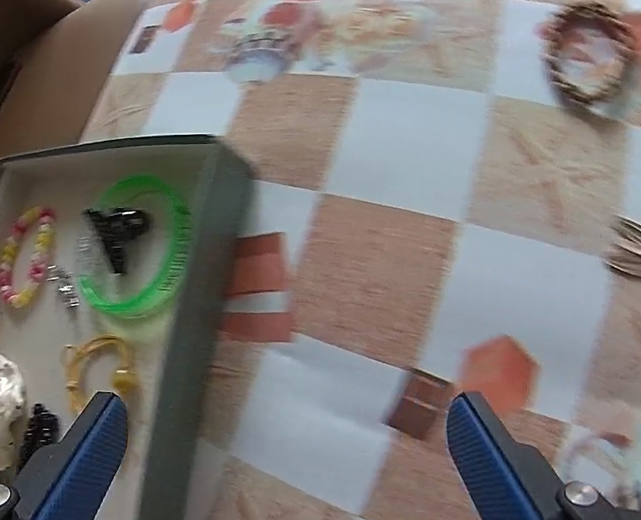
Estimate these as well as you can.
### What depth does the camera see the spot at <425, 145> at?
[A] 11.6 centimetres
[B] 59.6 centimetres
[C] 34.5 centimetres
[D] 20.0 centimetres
D

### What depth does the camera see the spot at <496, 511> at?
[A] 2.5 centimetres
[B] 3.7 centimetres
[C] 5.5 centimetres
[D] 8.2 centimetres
D

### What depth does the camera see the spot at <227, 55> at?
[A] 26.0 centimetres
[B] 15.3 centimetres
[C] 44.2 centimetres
A

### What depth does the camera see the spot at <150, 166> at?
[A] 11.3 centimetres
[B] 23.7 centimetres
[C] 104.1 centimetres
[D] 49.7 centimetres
B

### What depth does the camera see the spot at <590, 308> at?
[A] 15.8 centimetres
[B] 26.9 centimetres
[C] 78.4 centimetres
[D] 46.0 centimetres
A

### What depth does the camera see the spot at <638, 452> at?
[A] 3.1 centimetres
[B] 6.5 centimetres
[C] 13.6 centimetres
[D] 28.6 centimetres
C

